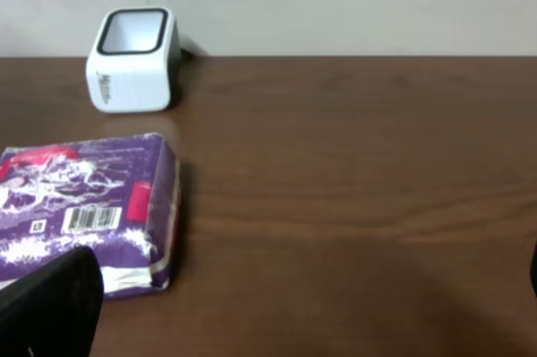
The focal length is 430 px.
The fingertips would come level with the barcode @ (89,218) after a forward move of 0.137 meters.
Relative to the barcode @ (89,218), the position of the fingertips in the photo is lower.
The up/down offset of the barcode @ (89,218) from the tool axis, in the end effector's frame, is 0.088 meters down.
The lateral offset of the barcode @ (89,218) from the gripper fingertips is 0.132 meters left.
